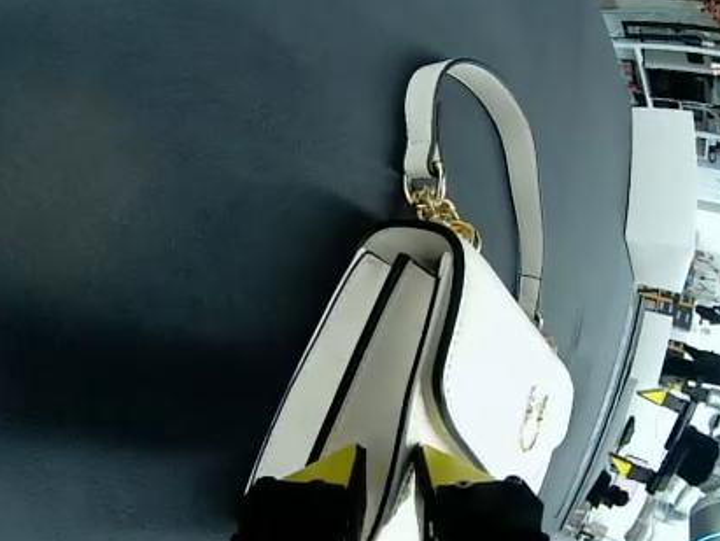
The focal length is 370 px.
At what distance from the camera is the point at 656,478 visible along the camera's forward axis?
0.316m

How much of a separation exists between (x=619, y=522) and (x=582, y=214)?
15.994ft

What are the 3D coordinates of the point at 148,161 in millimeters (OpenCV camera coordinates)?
(-61, -33, 92)

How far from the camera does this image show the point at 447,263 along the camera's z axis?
0.401ft

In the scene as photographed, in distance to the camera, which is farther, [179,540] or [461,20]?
[461,20]

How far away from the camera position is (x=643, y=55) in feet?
6.625

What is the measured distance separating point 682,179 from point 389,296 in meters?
0.736

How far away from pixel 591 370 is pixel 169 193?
648 mm

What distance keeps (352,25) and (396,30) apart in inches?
1.04

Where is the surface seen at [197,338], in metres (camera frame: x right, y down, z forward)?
(-0.053, 0.020, 0.110)

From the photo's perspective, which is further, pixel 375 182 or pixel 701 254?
pixel 701 254

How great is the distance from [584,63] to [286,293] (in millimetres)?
441

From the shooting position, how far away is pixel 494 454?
0.440ft

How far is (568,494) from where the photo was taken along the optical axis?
28.83 inches

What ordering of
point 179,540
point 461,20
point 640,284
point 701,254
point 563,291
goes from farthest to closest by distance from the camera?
point 701,254 > point 640,284 > point 563,291 > point 461,20 > point 179,540

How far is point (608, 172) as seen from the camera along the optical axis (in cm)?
44.2

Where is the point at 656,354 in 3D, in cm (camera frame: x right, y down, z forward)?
(134.6, 33.9, 126.2)

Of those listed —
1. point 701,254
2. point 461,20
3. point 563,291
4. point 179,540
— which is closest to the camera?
point 179,540

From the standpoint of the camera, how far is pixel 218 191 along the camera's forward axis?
0.109 meters

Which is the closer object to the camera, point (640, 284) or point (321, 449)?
point (321, 449)

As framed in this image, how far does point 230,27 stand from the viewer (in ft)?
0.324

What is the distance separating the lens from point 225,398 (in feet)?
0.386

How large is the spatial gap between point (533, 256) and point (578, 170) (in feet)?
0.556
